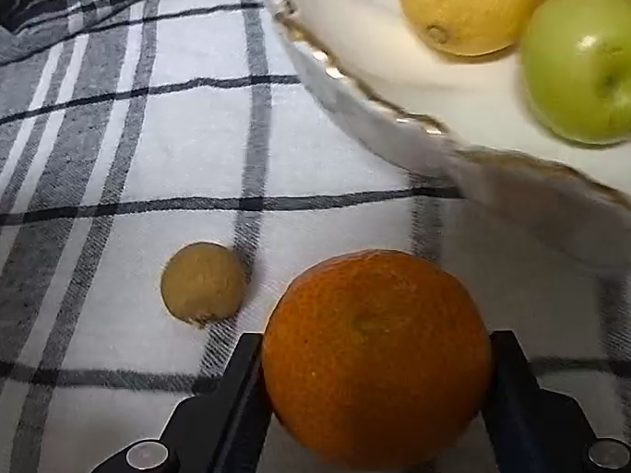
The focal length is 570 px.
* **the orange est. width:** 1.6 in
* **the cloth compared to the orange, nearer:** the orange
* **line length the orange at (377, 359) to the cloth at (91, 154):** 6.3 in
